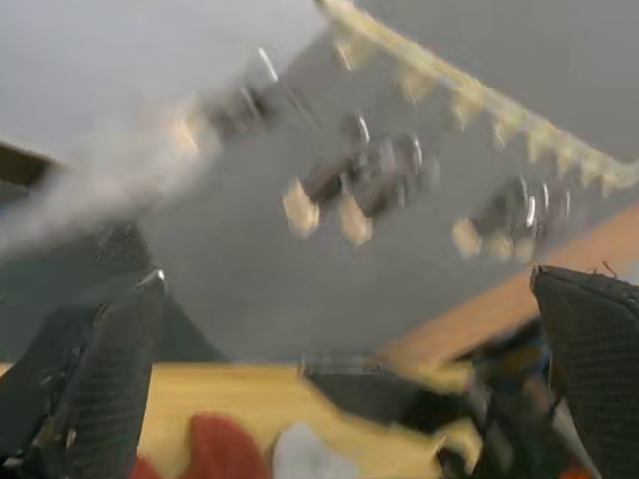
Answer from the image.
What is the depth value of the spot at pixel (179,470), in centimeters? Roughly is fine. 31 centimeters
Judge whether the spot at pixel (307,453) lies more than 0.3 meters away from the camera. Yes
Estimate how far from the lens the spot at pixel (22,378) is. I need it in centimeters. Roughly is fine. 6 centimeters
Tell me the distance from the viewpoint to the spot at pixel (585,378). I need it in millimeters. 89 millimeters
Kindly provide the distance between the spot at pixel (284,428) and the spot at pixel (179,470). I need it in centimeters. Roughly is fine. 9 centimeters
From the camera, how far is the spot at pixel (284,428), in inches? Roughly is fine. 15 inches
